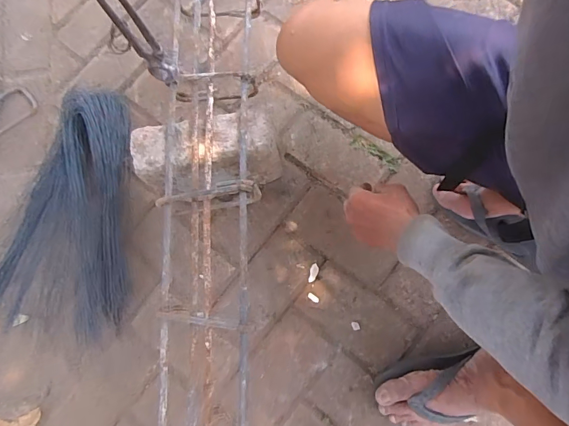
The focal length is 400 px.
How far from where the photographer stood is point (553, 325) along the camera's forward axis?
1.041 ft

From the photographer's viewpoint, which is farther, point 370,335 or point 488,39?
point 370,335

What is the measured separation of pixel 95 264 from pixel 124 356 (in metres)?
0.165

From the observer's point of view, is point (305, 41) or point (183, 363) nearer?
point (305, 41)

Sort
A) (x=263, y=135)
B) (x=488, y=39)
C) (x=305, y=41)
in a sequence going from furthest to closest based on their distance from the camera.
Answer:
1. (x=263, y=135)
2. (x=305, y=41)
3. (x=488, y=39)

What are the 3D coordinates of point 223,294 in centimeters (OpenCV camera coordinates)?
(-10.4, 14.0, 69.7)

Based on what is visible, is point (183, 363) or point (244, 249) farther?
point (183, 363)

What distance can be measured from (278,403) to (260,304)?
0.163 m

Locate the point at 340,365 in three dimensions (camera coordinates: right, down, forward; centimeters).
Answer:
(9.4, 25.4, 66.4)

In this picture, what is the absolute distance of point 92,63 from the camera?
80.3 centimetres

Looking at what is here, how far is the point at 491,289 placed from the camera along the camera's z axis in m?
0.371

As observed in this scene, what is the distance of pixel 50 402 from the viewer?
0.689 m

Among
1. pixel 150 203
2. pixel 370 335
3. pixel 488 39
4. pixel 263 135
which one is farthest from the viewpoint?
pixel 150 203

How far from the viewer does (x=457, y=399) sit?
21.97 inches

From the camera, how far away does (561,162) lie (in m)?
0.228

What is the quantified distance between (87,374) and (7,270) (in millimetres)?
233

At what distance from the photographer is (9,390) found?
0.696 metres

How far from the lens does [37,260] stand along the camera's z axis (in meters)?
0.728

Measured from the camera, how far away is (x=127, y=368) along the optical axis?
2.284 ft

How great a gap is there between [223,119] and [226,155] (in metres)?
0.055

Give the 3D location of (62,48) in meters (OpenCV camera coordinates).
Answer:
(-0.435, -0.324, 0.819)

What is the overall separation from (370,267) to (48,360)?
0.569 m

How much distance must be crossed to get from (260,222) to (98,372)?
1.214 feet
